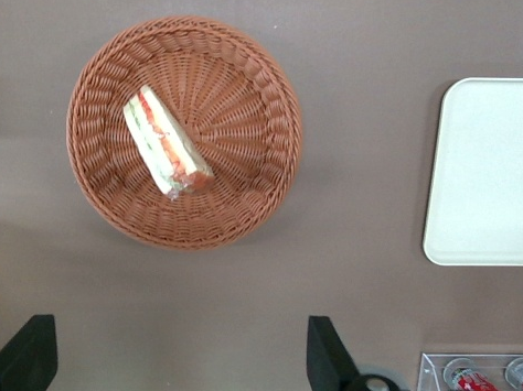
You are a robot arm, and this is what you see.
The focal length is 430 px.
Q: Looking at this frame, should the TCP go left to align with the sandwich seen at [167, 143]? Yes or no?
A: yes
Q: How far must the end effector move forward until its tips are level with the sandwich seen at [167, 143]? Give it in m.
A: around 0.343 metres
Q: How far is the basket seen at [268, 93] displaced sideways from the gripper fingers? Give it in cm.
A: right by 7.9 centimetres
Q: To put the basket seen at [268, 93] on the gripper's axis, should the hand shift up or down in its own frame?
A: up
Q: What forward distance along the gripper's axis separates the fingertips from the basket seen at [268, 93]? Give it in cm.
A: around 39.9 centimetres
